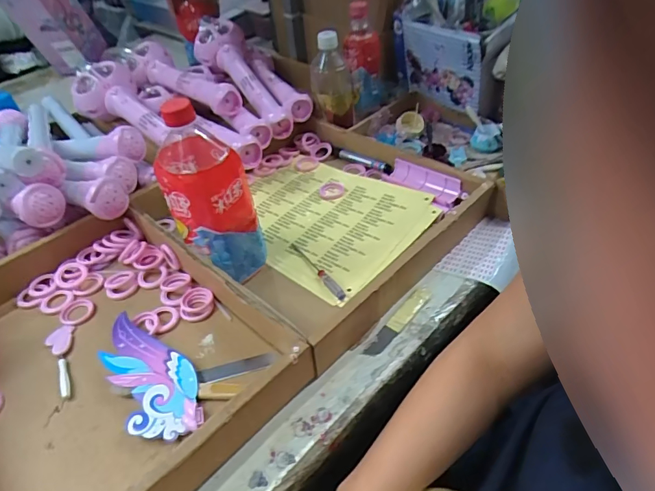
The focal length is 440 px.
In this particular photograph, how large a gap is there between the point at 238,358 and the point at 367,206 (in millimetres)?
293

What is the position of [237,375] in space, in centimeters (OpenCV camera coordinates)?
(-9.1, 13.1, 44.8)

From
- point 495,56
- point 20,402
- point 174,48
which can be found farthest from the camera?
point 174,48

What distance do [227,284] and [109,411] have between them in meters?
0.17

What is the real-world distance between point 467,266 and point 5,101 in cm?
81.7

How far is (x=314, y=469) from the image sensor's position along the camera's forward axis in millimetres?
391

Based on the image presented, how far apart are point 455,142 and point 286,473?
0.60 metres

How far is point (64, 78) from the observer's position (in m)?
1.04

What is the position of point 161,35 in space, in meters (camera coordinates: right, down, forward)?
(-0.470, -0.595, 1.257)

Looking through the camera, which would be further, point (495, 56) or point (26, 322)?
point (495, 56)

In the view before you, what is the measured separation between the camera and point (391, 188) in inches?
26.21

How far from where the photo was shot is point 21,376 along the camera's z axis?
0.47 m

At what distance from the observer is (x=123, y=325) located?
0.49 metres

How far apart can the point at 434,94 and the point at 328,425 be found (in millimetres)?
629

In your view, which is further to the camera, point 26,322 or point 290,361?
point 26,322

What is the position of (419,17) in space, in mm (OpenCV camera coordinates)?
(154, -384, 747)

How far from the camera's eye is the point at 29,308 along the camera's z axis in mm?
535

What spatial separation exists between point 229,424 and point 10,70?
119.7 centimetres

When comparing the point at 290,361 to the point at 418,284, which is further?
the point at 418,284

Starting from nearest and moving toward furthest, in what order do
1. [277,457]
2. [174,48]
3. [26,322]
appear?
[277,457], [26,322], [174,48]

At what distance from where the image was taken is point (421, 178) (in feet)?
2.17

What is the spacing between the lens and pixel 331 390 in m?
0.44

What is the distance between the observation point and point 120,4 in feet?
5.32
